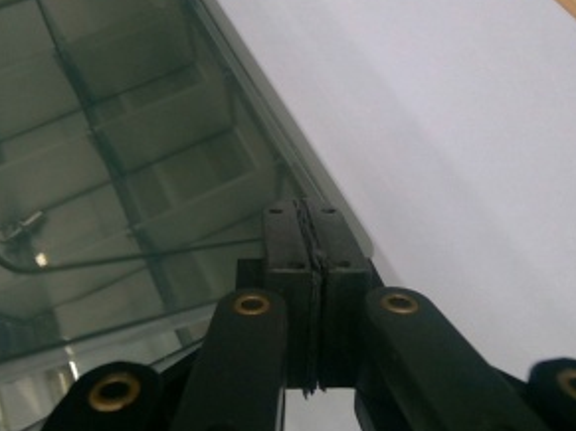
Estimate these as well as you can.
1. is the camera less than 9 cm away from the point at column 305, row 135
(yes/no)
no
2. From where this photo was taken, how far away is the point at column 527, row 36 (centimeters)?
The point at column 527, row 36 sits about 25.8 cm away.
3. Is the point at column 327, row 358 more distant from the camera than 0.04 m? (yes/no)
yes
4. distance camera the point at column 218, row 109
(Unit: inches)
Maybe 8.1 in.
